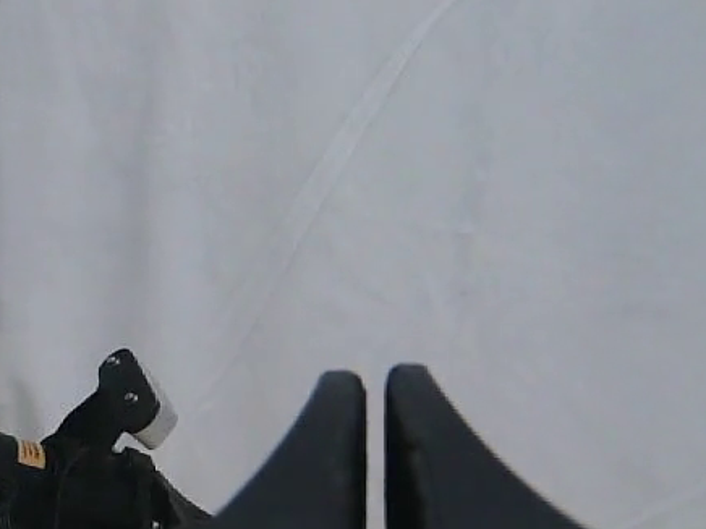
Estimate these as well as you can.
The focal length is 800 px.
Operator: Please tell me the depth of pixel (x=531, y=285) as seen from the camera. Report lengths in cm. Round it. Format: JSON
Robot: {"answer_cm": 74}
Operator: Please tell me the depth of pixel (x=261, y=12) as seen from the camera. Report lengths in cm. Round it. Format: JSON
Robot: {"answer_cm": 78}
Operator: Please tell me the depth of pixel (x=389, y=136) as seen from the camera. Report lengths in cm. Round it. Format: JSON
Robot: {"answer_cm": 76}
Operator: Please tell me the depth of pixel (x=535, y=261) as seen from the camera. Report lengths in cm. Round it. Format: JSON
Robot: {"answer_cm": 74}
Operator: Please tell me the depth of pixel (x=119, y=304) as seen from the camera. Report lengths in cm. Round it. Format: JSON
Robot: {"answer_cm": 82}
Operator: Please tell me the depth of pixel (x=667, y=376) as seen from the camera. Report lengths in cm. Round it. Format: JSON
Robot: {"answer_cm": 71}
